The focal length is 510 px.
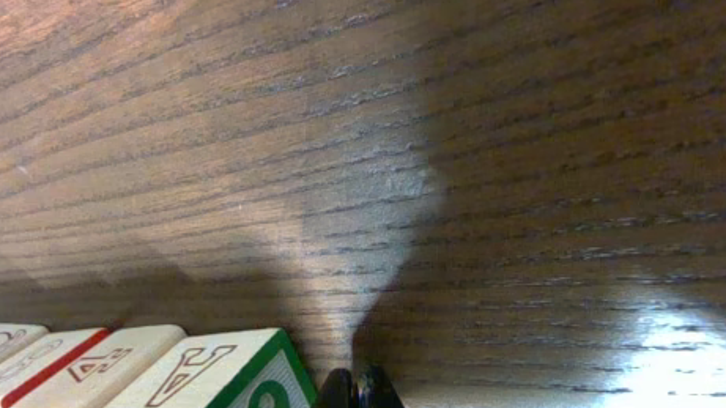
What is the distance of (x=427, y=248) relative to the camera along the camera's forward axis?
0.08m

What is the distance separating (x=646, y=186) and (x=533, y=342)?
29 millimetres

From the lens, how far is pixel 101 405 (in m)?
0.10

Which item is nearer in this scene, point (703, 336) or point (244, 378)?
point (703, 336)

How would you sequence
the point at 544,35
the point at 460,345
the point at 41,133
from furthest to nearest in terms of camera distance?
1. the point at 41,133
2. the point at 460,345
3. the point at 544,35

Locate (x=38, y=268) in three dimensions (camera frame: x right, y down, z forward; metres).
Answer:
(-0.088, 0.017, 0.134)

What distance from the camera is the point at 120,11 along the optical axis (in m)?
0.09

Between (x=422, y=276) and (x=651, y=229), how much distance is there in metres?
0.03

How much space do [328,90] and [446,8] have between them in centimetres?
2.1

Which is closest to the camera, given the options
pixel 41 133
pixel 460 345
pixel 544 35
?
pixel 544 35

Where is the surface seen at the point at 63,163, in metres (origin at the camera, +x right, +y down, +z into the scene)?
(-0.067, -0.009, 0.112)

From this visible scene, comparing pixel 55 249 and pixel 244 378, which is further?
pixel 55 249

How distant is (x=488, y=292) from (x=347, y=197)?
2.7 cm

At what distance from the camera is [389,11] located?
0.229 ft

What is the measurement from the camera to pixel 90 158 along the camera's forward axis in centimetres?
10.8

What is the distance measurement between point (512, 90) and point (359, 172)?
0.085ft

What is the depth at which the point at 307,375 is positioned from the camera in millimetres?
103

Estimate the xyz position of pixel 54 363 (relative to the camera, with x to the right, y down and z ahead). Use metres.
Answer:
(-0.073, 0.037, 0.116)

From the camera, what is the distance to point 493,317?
8.0cm

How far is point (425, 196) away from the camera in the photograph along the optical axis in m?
0.08

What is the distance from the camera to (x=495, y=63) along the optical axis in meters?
0.07

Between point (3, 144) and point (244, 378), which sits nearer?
point (244, 378)
